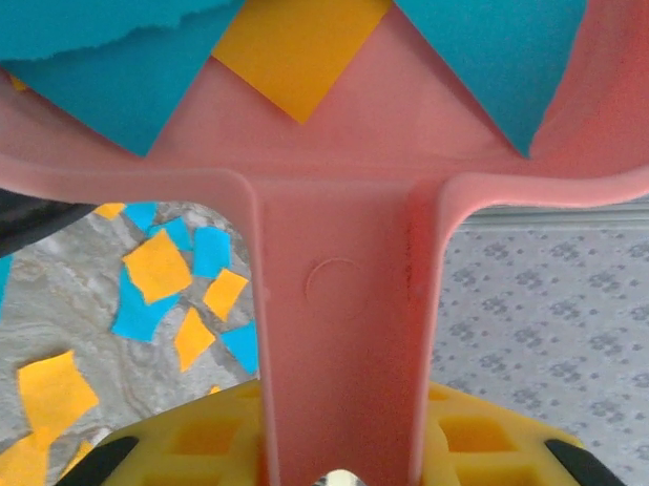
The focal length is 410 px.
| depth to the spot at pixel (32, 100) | 3.1 inches |
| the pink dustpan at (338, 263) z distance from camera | 2.2 inches |
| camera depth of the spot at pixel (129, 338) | 14.9 inches |
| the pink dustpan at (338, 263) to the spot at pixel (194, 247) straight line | 16.3 inches |
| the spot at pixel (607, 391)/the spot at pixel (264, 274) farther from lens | the spot at pixel (607, 391) |
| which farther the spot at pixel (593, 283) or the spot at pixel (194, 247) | the spot at pixel (593, 283) |
